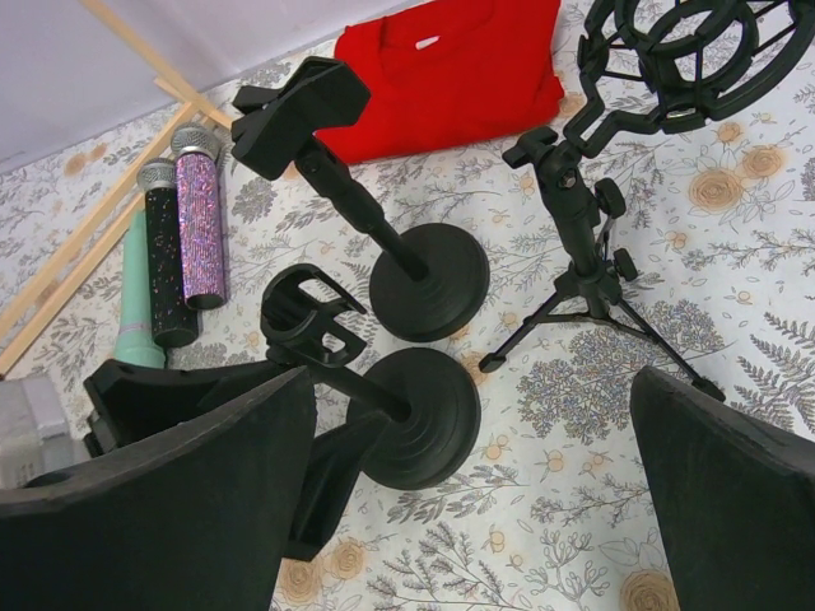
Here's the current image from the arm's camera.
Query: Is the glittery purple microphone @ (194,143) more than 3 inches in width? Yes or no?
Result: No.
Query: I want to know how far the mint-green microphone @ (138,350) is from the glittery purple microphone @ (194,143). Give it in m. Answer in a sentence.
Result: The mint-green microphone @ (138,350) and the glittery purple microphone @ (194,143) sit about 0.25 meters from each other.
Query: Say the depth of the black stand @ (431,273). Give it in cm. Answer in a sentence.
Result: In camera coordinates, the black stand @ (431,273) has a depth of 47 centimeters.
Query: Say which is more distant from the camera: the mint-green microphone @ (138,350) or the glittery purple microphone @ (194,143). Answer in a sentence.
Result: Looking at the mint-green microphone @ (138,350) and the glittery purple microphone @ (194,143), the one further back is the glittery purple microphone.
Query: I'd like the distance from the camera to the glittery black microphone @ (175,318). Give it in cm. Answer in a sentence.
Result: Seen from the camera, the glittery black microphone @ (175,318) lies at a depth of 53 centimeters.
